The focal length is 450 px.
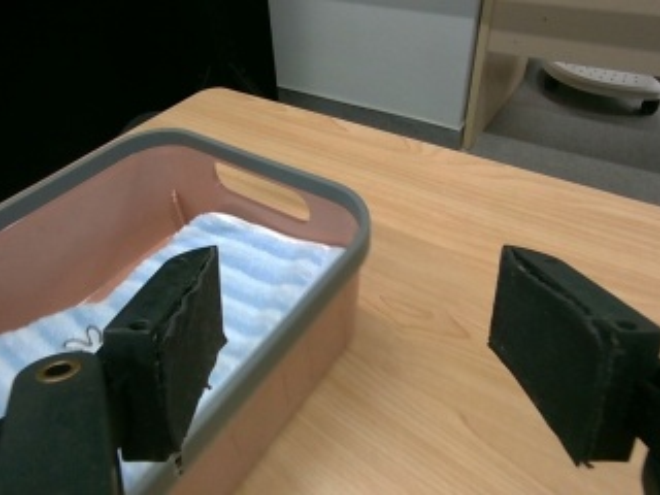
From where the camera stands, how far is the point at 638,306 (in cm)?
27.9

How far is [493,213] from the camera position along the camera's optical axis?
35.1cm

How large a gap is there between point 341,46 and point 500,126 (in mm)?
593

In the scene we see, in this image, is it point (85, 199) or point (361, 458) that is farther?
point (85, 199)

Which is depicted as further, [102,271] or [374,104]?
[374,104]

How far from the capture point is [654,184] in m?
1.249

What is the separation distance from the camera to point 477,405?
0.789 ft

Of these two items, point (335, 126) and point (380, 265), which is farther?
point (335, 126)

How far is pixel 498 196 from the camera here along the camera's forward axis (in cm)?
36.5

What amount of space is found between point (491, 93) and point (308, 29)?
2.039 feet

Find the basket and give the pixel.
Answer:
(339, 256)

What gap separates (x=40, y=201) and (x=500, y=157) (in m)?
1.347

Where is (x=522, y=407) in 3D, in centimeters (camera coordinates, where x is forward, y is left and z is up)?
(23.8, -10.2, -8.5)

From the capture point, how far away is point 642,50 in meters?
1.056

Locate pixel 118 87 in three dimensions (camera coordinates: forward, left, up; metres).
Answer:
(1.377, 0.659, 0.499)

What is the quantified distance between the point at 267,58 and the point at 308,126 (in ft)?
3.290

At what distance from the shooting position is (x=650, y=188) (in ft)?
4.060

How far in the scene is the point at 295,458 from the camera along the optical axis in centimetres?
22.7
